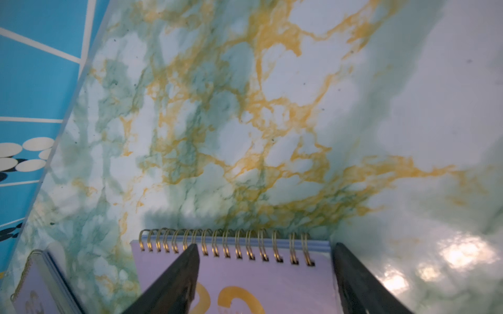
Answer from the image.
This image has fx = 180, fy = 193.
the spiral binding at 225,244 left-right relation to gripper: Left
the spiral binding at 225,244 depth (from camera): 109 mm
